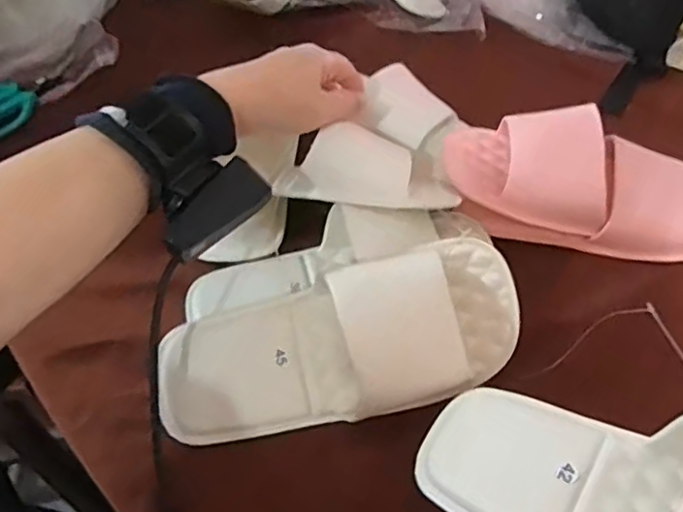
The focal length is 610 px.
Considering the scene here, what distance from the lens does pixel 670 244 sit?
0.47 meters

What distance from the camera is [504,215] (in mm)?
486

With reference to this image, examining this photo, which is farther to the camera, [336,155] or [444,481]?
[336,155]

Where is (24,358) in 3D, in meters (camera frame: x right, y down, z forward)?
(-0.206, 0.067, 0.413)

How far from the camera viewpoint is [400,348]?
368mm

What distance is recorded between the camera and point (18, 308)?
0.33 meters

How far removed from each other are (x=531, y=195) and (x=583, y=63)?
0.28 meters

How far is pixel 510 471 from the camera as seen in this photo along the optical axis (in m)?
0.33

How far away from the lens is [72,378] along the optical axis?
0.42 m

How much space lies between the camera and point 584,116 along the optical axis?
48.3 centimetres

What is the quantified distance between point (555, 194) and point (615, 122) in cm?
21.2

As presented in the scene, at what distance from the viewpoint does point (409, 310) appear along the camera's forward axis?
36.9cm

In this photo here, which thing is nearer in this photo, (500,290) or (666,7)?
(500,290)

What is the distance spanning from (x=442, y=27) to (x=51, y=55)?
436 millimetres

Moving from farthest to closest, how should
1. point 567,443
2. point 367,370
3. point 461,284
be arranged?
point 461,284 > point 367,370 > point 567,443

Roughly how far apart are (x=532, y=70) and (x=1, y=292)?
0.57m

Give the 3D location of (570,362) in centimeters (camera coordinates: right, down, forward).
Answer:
(16.3, 7.5, 42.6)

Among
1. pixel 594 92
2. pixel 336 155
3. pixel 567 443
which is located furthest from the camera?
pixel 594 92

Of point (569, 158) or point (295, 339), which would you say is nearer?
point (295, 339)

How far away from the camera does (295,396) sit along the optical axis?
39.8 centimetres

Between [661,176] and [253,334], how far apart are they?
0.35m

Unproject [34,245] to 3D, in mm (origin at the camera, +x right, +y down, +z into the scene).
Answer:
(-156, -5, 322)

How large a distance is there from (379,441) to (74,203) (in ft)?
0.76
